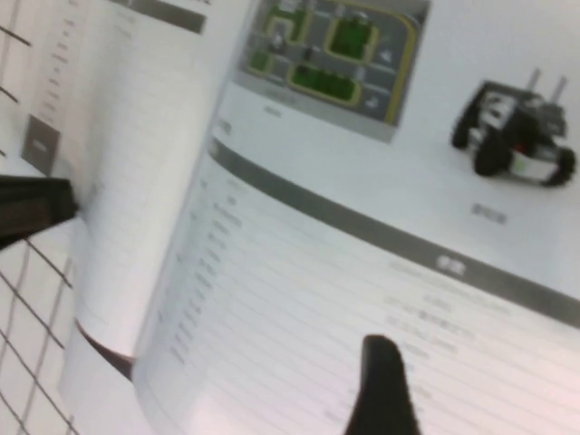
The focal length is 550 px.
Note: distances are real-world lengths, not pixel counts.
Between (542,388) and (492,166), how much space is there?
63 mm

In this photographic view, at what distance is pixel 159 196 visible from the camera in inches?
10.30

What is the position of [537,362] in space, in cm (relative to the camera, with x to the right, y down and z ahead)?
(6.9, 3.7, 15.3)

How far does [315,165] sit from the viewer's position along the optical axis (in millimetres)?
194

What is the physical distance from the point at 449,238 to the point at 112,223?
183mm

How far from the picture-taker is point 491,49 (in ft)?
0.492

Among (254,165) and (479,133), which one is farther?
(254,165)

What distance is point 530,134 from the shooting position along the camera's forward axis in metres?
0.148

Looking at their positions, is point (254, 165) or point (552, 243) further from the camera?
point (254, 165)

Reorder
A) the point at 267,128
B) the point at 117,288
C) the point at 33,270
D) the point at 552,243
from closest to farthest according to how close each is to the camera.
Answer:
the point at 552,243, the point at 267,128, the point at 117,288, the point at 33,270

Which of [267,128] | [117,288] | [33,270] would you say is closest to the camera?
[267,128]

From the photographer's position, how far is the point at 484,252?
15.9 centimetres

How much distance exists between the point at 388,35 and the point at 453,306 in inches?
3.42

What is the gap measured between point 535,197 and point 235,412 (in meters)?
0.140

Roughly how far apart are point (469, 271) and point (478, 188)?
0.024 meters

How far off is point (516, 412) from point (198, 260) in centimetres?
13.6

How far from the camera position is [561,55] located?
14.0 centimetres

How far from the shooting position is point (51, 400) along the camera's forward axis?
0.360 m

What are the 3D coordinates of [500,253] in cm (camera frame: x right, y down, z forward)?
(6.0, 0.7, 15.7)

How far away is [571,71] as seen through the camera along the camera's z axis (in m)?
0.140

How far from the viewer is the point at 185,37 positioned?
0.247 meters

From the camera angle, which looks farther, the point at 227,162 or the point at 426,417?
the point at 227,162

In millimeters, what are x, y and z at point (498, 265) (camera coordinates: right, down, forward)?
(60, 10, 157)
